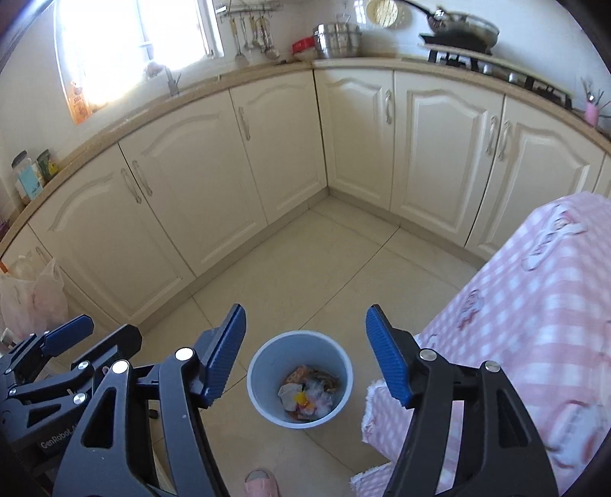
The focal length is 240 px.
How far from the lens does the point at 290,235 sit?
3.882 ft

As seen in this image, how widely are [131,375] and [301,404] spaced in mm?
678

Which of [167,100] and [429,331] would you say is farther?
[167,100]

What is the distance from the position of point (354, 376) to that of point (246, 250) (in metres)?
0.752

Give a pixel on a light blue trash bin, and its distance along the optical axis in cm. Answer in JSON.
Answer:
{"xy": [260, 367], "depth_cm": 53.3}

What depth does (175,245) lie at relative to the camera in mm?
820

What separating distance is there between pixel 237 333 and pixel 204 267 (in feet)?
3.165

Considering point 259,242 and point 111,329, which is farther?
point 259,242

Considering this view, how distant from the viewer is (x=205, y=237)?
91.1cm

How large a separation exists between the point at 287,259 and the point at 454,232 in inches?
29.79

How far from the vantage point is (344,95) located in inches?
32.94

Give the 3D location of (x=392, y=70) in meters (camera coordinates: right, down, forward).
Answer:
(0.314, -0.635, 0.613)

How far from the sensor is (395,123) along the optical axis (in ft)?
2.514

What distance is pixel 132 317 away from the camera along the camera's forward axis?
787 millimetres

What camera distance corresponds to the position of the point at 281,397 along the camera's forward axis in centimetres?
61.2

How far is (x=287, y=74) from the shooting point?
77.9 cm

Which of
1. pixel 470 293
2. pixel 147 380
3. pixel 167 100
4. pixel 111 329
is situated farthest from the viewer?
pixel 111 329

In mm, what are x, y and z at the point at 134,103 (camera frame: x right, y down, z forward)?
(-878, -750, 798)

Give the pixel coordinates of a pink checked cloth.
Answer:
(535, 306)
